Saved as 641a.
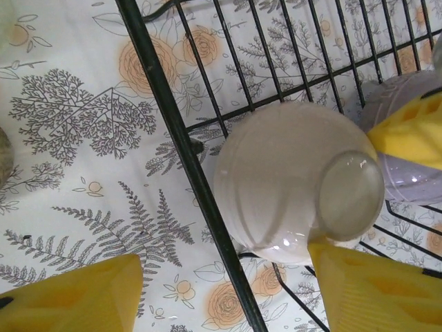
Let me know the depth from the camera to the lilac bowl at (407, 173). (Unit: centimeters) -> 20
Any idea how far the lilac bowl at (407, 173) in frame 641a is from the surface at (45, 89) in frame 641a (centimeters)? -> 26
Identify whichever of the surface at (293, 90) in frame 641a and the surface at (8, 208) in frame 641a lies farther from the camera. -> surface at (293, 90) in frame 641a
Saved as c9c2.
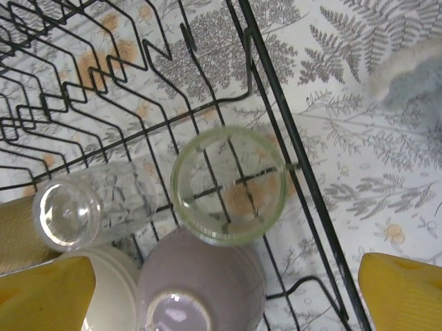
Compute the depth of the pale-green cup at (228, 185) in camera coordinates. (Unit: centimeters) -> 27
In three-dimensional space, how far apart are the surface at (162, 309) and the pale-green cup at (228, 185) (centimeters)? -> 12
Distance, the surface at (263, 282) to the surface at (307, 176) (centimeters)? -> 13
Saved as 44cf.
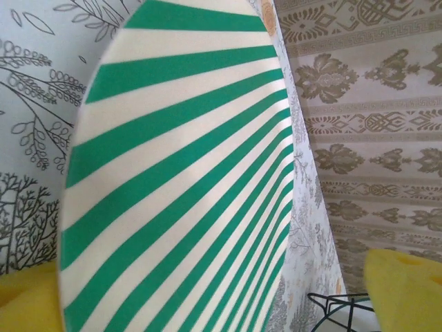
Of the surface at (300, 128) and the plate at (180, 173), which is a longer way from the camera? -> surface at (300, 128)
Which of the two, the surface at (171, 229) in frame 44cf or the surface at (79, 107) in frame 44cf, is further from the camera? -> surface at (171, 229) in frame 44cf
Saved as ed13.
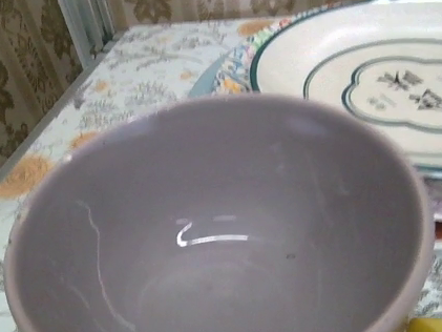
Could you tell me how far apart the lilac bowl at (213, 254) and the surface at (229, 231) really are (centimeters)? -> 1
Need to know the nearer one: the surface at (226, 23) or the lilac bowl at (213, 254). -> lilac bowl at (213, 254)
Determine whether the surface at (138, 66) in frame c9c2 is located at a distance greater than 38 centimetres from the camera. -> nope
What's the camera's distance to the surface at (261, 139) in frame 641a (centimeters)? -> 15
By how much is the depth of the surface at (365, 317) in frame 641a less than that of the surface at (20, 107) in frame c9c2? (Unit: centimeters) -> 26
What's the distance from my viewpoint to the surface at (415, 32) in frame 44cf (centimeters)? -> 26
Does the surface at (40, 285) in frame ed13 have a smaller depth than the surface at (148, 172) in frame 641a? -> yep
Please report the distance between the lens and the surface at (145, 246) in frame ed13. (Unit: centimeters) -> 15
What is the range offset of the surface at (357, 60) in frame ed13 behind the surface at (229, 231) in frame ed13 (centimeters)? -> 14
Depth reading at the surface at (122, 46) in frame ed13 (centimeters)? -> 43
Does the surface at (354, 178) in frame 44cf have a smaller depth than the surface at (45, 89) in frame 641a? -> nope
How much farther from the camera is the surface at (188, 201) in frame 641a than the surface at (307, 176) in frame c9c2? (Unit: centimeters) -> 7
